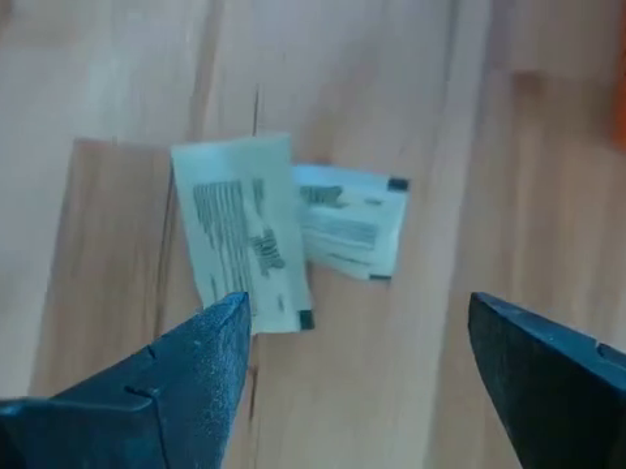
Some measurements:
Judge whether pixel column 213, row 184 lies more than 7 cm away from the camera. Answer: yes
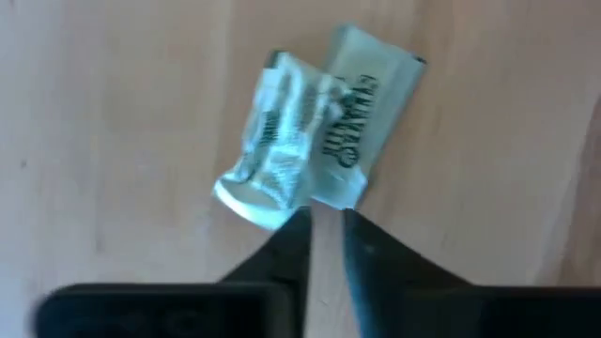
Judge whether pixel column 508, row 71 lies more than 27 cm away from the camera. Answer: no
